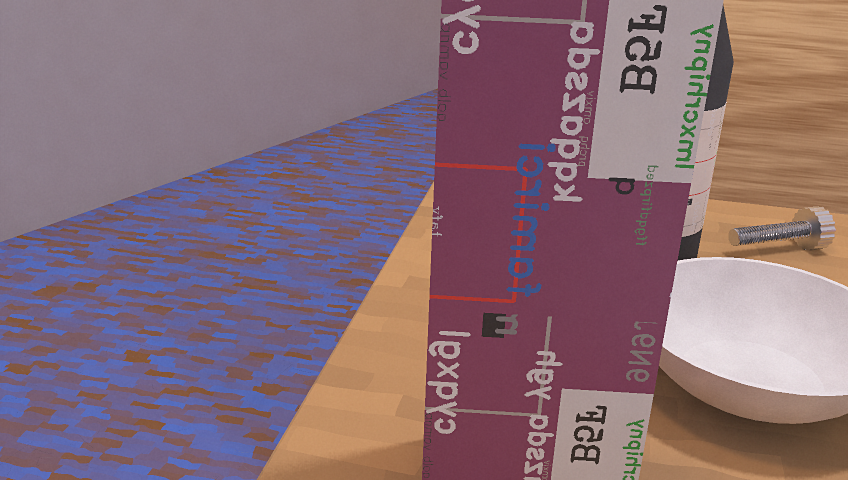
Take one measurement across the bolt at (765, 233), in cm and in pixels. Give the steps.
True span ≈ 7.2 cm
Edge pixels: (728, 237), (834, 226)
Span in the image = sqrt((834 - 728)^2 + (237 - 226)^2) = 107 px
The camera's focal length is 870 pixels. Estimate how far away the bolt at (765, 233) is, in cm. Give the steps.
Distance from the camera = focal length * true span / span in the image = 870 * 7.2 / 107 = 58.5 cm
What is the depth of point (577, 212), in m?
0.263
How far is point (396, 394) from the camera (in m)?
0.424
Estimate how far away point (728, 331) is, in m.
0.473
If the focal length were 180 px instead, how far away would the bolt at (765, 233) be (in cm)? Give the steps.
Distance from the camera = focal length * true span / span in the image = 180 * 7.2 / 107 = 12.1 cm
